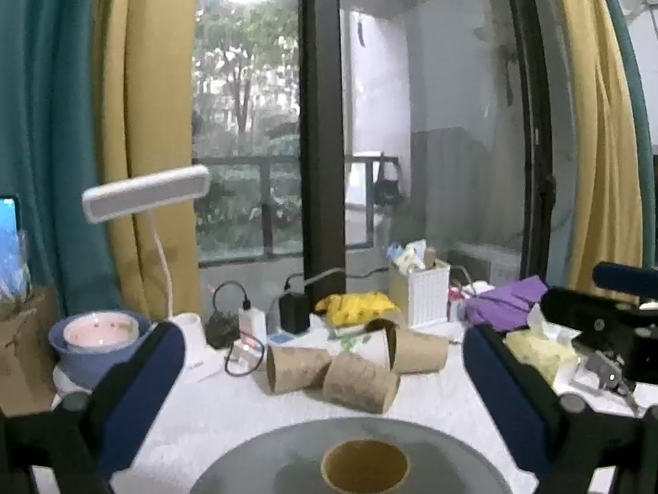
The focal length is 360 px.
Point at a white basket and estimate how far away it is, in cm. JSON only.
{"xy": [419, 295], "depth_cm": 66.3}
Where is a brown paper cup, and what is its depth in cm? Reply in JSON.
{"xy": [292, 366], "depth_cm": 46.8}
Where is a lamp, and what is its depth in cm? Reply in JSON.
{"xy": [106, 202], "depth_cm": 35.0}
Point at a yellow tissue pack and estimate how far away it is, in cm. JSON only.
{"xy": [344, 308], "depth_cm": 64.9}
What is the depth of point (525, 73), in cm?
105.8
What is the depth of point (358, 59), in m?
0.757
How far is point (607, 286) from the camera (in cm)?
18.6
